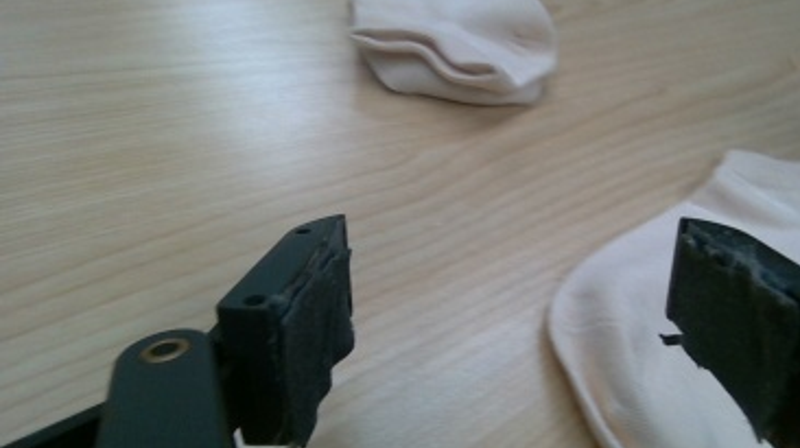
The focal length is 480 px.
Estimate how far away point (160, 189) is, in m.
0.153
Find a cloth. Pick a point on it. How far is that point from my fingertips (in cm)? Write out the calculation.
Where the fingertips would meet: pixel (504, 272), depth: about 11.4 cm
Cloth: pixel (455, 44), depth: about 20.2 cm
Forward = object depth - fingertip depth = 20.2 - 11.4 = 8.8 cm
Right of the fingertips: about -1.3 cm
Down from the fingertips: about -9.1 cm
Distance = sqrt(forward^2 + right^2 + down^2) = sqrt(8.8^2 + (-1.3)^2 + (-9.1)^2) = 12.7 cm
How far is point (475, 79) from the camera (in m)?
0.196
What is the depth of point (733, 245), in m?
0.085
